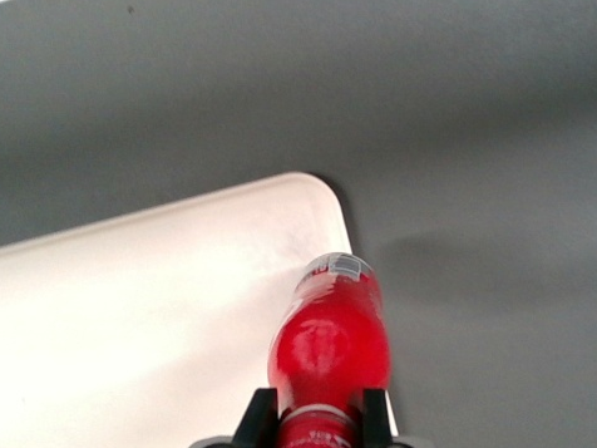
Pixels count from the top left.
Query: Would you say the bottle lies more than 130 mm from where the camera is? If it isn't there, say "absent".
Result: Yes
Query: What's the depth of pixel (172, 133) in this frame? Answer in a sentence.
Result: That's 386 mm.
Query: Distance between pixel (454, 255) and the cream-white tray near (99, 338) please
Answer in a sentence. If it isn't there, say "absent".
Result: It's about 295 mm.
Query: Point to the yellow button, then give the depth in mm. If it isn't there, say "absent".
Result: absent
